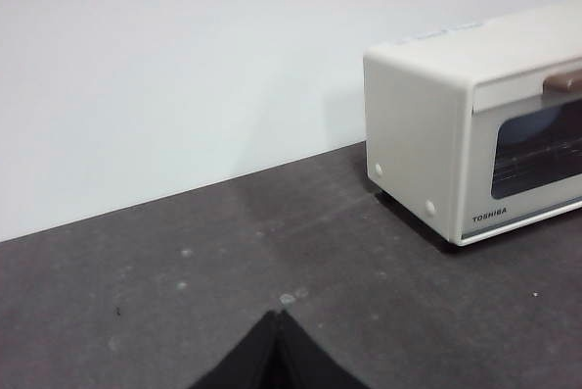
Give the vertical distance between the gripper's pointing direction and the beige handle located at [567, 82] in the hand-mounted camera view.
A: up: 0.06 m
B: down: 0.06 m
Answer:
A
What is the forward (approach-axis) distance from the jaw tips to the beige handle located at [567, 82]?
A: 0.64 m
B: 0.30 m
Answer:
B
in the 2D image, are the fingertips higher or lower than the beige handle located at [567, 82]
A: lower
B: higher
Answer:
A
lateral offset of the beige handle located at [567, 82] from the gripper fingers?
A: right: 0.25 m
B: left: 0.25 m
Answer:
A
